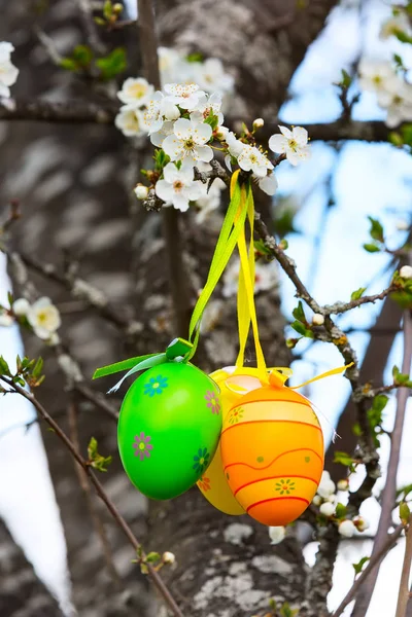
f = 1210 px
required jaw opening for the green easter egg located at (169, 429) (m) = 0.043
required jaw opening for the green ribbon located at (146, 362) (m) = 0.006
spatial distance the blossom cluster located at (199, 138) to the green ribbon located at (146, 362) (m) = 0.102
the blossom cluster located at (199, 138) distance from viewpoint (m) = 0.507
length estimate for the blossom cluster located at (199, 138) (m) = 0.078
